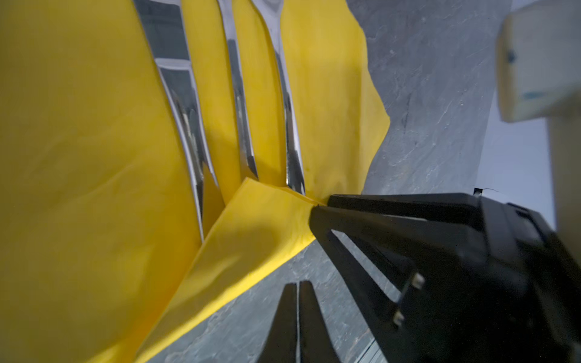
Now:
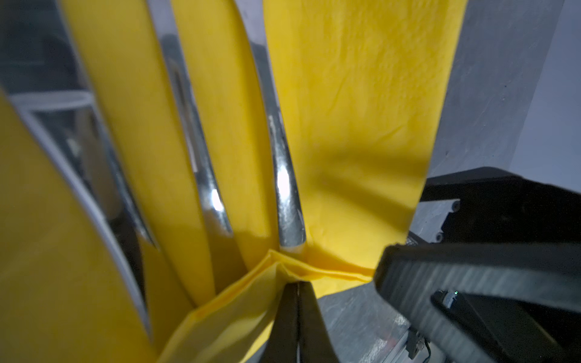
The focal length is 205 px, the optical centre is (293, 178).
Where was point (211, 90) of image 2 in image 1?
[252, 73]
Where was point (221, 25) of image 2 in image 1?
[259, 36]
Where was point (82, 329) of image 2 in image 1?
[173, 215]
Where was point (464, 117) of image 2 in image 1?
[427, 114]
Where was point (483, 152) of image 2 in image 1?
[449, 148]
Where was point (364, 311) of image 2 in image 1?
hidden
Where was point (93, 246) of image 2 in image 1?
[184, 160]
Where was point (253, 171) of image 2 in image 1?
[274, 128]
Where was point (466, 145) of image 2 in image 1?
[433, 139]
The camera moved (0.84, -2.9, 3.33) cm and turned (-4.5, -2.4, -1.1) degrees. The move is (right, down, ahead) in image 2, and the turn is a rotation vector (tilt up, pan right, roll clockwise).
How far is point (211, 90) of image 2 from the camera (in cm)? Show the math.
Match in image 1: (252, 73)
Lens distortion: small, but non-square pixels can throw off triangulation
Estimated depth ≈ 5.5 cm
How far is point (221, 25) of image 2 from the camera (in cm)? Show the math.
Match in image 1: (259, 36)
Lens distortion: small, but non-square pixels can throw off triangulation
Estimated depth ≈ 5.2 cm
